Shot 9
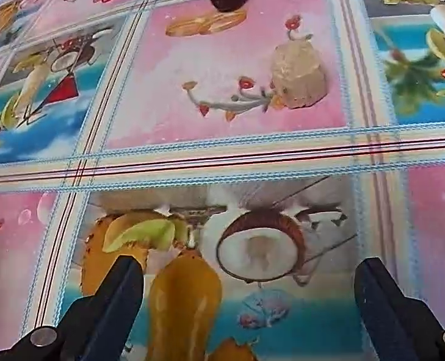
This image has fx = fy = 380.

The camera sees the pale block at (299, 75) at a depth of 15.4 cm.
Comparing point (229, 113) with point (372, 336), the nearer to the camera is point (372, 336).
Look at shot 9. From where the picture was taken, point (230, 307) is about 13.1 cm away.
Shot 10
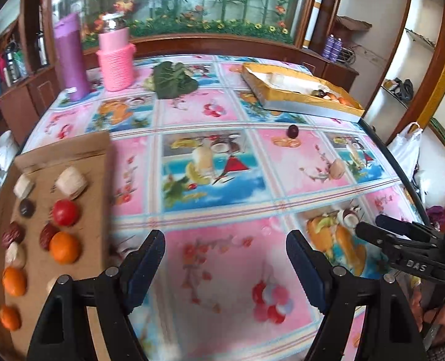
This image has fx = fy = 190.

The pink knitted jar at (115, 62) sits 29.5 cm from the camera.
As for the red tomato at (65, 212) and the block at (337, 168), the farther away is the block.
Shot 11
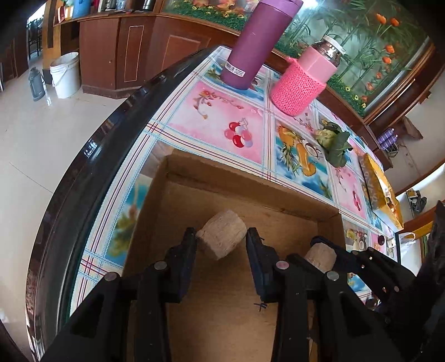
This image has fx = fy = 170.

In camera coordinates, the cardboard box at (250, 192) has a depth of 15.8 cm.
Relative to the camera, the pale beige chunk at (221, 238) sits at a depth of 11.0 cm.
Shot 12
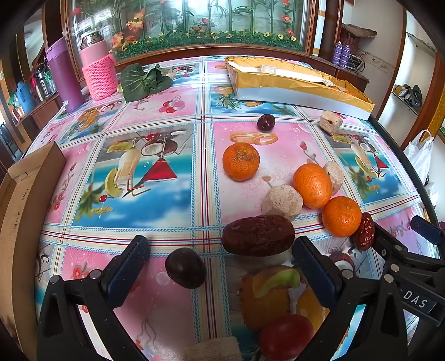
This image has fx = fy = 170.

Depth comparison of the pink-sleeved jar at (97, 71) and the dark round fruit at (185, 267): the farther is the pink-sleeved jar.
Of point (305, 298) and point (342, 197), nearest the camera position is point (305, 298).
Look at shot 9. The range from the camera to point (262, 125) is 17.1 cm.
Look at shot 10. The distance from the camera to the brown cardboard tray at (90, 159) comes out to 22.1 cm.
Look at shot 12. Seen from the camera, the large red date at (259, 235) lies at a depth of 9.4 cm.
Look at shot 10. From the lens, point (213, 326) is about 12.7 cm away.
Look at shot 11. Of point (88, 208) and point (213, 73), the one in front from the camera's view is point (88, 208).
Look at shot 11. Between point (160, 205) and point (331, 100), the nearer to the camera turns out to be point (160, 205).
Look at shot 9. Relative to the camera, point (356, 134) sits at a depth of 15.4 cm.
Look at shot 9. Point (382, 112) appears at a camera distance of 15.6 cm.
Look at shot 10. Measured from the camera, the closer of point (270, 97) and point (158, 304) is point (158, 304).
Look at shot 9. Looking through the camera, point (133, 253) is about 15.4 cm away.
